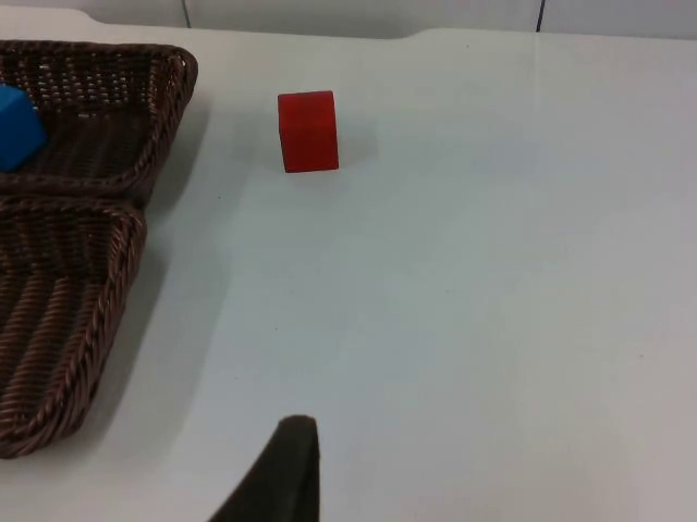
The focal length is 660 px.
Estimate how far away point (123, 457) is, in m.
0.416
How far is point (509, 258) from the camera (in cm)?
51.2
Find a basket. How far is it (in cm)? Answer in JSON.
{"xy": [71, 250], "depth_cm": 48.8}
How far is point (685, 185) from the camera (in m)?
0.557
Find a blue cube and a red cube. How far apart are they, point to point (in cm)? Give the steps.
Blue cube: at (23, 135), depth ≈ 57.0 cm
Red cube: at (306, 113), depth ≈ 56.0 cm
Gap in the image plane ≈ 24.2 cm
Depth gap = 57.0 - 56.0 = 1.0 cm
Total distance = √(gap in the image plane² + depth gap²) = √(24.2² + 1.0²) = 24.2 cm
